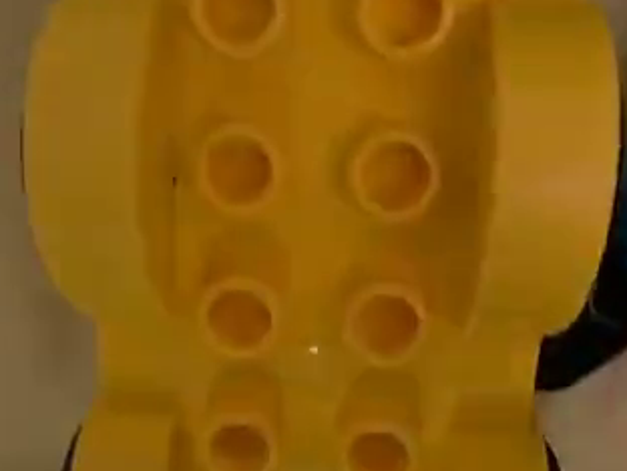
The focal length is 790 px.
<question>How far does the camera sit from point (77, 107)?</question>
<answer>75 millimetres</answer>
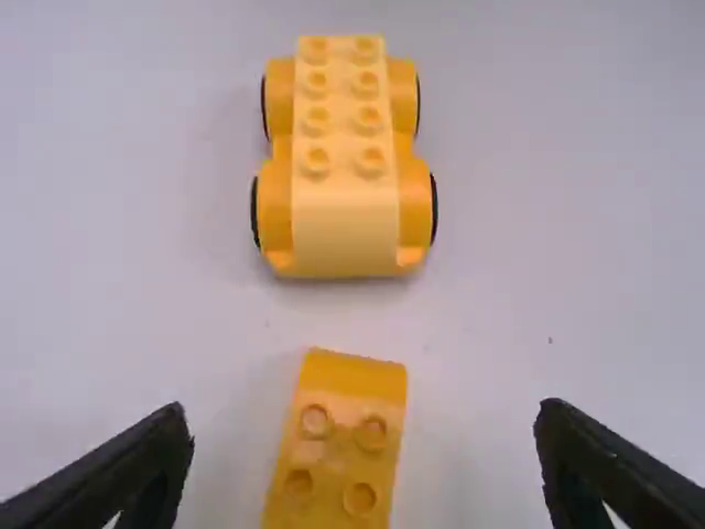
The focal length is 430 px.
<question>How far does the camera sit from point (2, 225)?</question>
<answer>163 millimetres</answer>
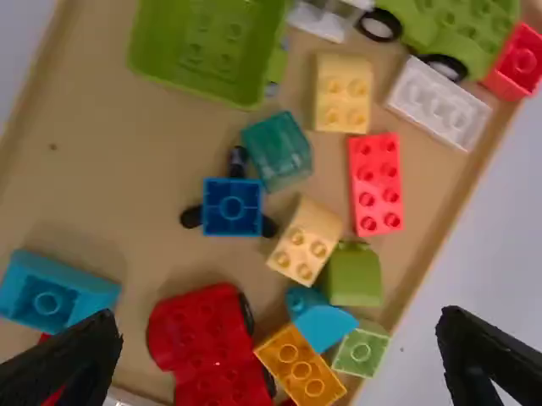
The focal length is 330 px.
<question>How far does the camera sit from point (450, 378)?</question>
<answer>88 millimetres</answer>
